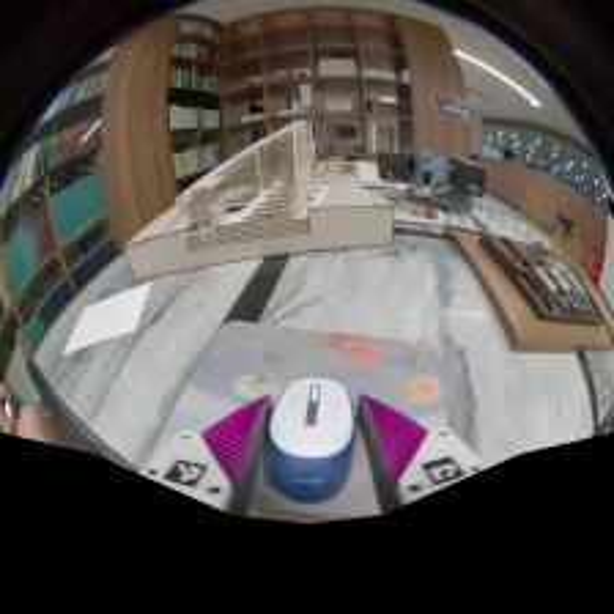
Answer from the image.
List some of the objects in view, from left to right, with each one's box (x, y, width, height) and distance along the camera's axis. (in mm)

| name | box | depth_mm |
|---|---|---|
| floral mouse pad | [154, 321, 293, 200] | 247 |
| wooden architectural model | [178, 121, 134, 128] | 424 |
| black computer monitor | [378, 151, 36, 33] | 594 |
| black computer monitor | [450, 159, 35, 38] | 459 |

